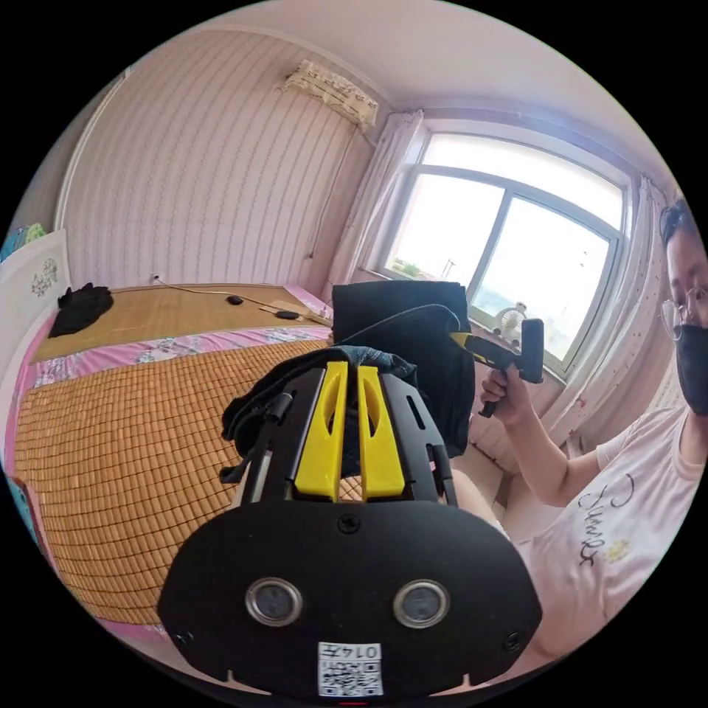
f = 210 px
Can you tell how far the spot at (265, 203) is from the camera?
A: 0.92 metres
B: 1.38 metres
B
I'm wondering how far the spot at (495, 273) is from the spot at (191, 306).
A: 6.51 metres
B: 2.35 metres
C: 3.91 metres
D: 1.41 metres
B
how far behind the spot at (212, 326), depth-wise, is the spot at (259, 261)?
A: 0.76 metres
B: 0.18 metres
C: 0.37 metres
A
Between the spot at (251, 225) and the spot at (191, 306), which is further from where the shot was taken?
A: the spot at (191, 306)
B: the spot at (251, 225)
B
For the spot at (495, 273) and the spot at (395, 439), which is farther from the camera?
A: the spot at (395, 439)
B: the spot at (495, 273)
B
Straight-line distance, the spot at (212, 326) to the spot at (395, 439)?
A: 1.22 metres
B: 0.64 metres
C: 2.31 metres
D: 0.34 metres
A
